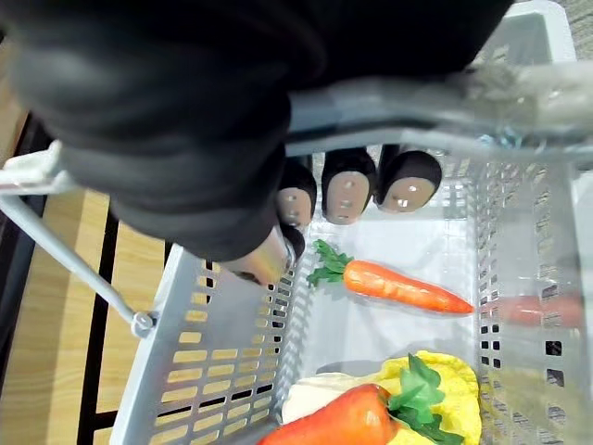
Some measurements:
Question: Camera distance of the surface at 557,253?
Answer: It's roughly 15.2 cm from the lens.

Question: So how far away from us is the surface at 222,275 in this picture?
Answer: 25.0 cm, roughly.

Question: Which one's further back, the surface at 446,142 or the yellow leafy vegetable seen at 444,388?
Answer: the yellow leafy vegetable seen at 444,388

